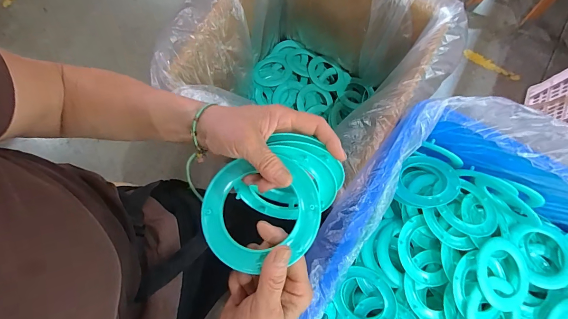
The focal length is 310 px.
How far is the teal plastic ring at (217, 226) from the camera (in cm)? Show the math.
Edges: (200, 216), (320, 216)
Real size ≈ 10.9 cm
Apparent size = 320 - 200 = 120 px
Distance from the camera = focal length * real size / apparent size = 310 * 10.9 / 120 = 28.2 cm
